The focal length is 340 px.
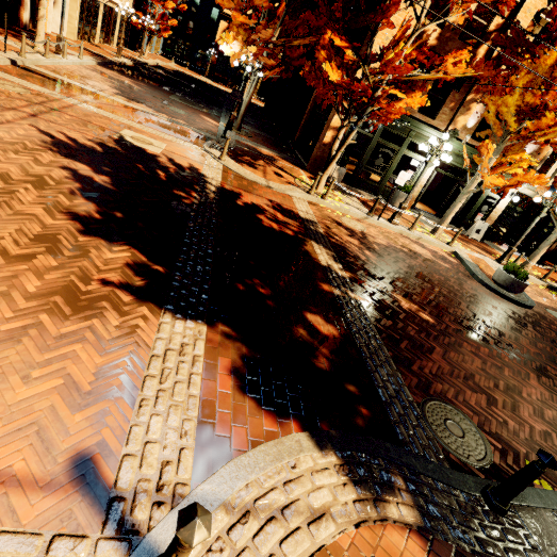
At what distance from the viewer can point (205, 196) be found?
8.52m

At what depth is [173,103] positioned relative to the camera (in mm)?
18297

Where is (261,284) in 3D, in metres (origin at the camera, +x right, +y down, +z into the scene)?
(-0.31, 0.10, 6.04)

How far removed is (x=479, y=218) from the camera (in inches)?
752

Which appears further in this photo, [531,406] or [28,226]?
[531,406]

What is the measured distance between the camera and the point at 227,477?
3025mm

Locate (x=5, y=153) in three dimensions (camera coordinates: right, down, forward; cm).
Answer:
(-523, -240, 626)

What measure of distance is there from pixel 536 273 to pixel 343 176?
35.1 ft

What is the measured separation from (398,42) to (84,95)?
11.3 m

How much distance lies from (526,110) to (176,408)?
570 inches

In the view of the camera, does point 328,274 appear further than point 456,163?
No

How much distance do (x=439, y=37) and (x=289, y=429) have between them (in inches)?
663

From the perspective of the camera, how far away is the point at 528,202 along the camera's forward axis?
62.5 feet

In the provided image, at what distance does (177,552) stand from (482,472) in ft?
13.4

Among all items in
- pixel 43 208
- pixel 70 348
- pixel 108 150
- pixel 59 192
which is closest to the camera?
pixel 70 348

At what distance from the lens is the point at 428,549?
3293mm

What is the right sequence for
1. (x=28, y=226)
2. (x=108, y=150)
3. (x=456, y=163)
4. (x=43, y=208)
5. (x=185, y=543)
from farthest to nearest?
(x=456, y=163)
(x=108, y=150)
(x=43, y=208)
(x=28, y=226)
(x=185, y=543)

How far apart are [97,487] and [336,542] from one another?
2.02 m

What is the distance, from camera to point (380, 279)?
859 centimetres

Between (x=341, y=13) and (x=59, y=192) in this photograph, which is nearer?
(x=59, y=192)

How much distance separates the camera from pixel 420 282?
9.58m

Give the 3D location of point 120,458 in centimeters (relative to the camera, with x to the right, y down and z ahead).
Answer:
(-131, 148, 283)

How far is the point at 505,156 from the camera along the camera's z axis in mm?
13963
